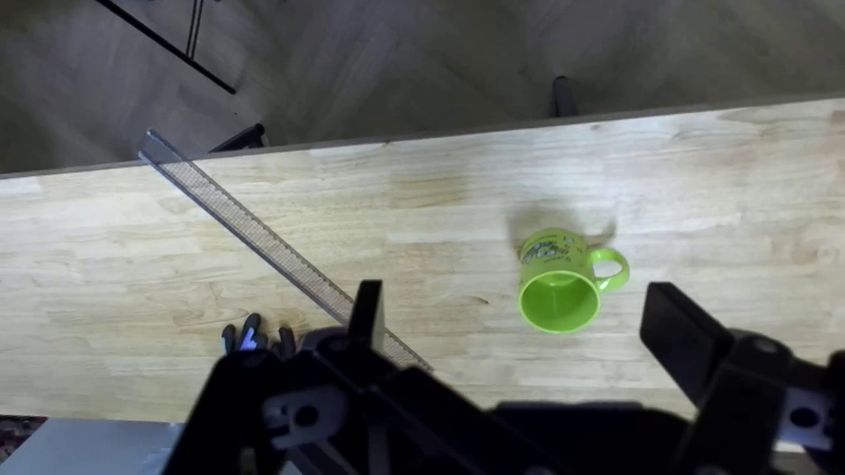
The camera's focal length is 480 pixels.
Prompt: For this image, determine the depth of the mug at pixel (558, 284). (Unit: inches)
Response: ~23.9 inches

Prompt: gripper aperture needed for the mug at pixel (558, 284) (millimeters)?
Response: ~115 millimeters

